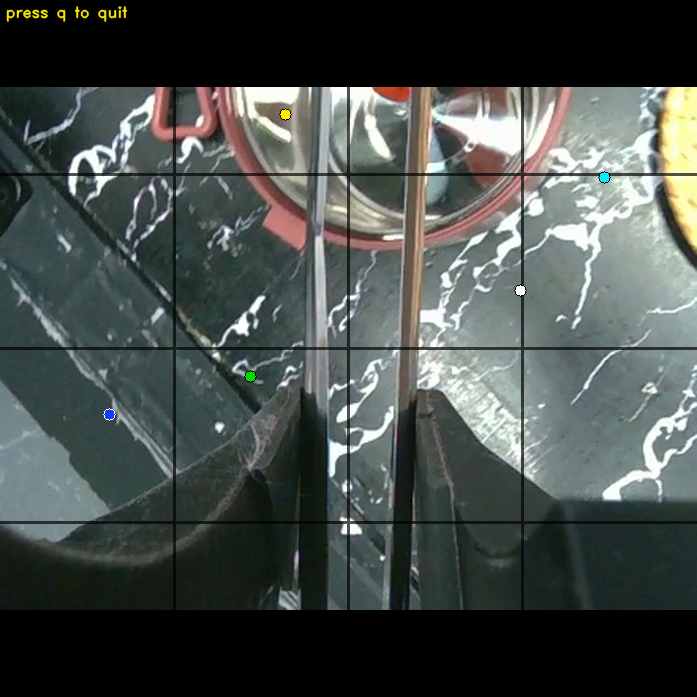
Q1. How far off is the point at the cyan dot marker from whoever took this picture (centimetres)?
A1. 33.0 cm.

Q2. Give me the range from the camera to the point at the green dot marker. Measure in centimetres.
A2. 40.3 cm.

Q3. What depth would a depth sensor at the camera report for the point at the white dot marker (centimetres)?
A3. 35.0 cm.

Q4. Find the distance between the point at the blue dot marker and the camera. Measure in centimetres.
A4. 43.6 cm.

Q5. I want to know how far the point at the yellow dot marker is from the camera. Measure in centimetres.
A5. 30.2 cm.

